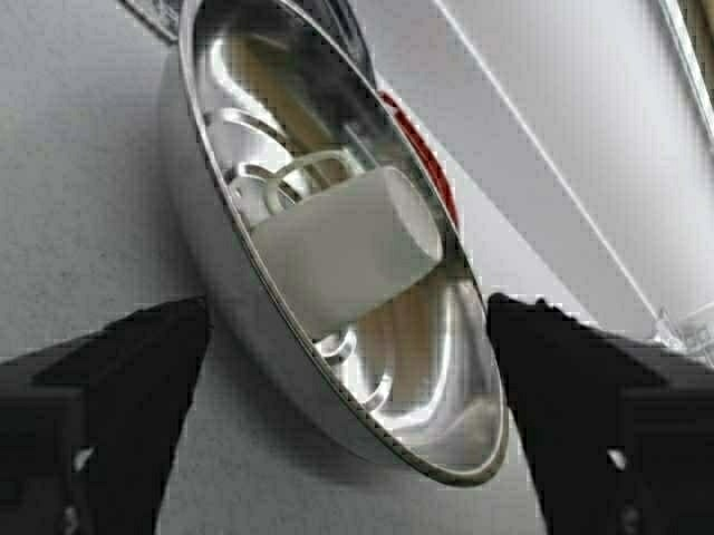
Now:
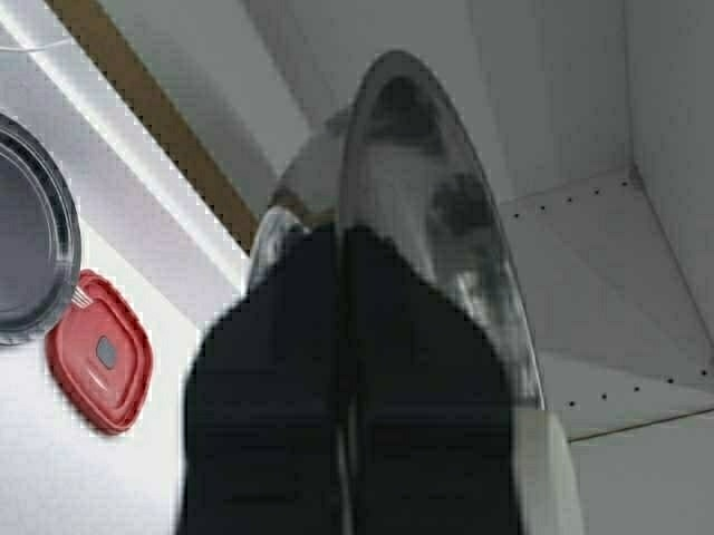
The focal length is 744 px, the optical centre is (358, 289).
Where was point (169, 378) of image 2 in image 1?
[514, 258]
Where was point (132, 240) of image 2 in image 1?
[442, 123]
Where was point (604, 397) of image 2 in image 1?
out of view
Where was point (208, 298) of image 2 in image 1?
[511, 187]
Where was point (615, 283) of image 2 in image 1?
out of view
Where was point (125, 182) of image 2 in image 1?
[438, 50]
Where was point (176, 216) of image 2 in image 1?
[487, 86]
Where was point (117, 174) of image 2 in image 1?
[431, 41]
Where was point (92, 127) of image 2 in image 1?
out of view
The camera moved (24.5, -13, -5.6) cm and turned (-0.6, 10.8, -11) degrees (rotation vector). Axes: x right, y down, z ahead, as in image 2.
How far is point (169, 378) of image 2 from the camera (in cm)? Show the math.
Same point in image 1: (514, 258)
Lens distortion: small
With the camera's turn undone = (514, 258) rotated by (0.6, -10.8, 11) degrees = (376, 267)
Disparity in x = 376 − 169 = 207 px
Pixels from centre = 376 − 358 = 18 px
Depth = (focal length × move right − pixels from centre × move ahead) ÷ disparity = (744 × 24.5 − 18 × (-5.6)) ÷ 207 = (18228 − (-100.8)) ÷ 207 = 18328.8 ÷ 207 = 88.5 cm
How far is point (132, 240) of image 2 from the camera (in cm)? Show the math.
Same point in image 1: (442, 123)
Lens distortion: small
With the camera's turn undone = (442, 123) rotated by (0.6, -10.8, 11) degrees = (333, 122)
Disparity in x = 333 − 132 = 201 px
Pixels from centre = 333 − 358 = -25 px
Depth = (focal length × move right − pixels from centre × move ahead) ÷ disparity = (744 × 24.5 − (-25) × (-5.6)) ÷ 201 = (18228 − 140) ÷ 201 = 18088 ÷ 201 = 90.0 cm
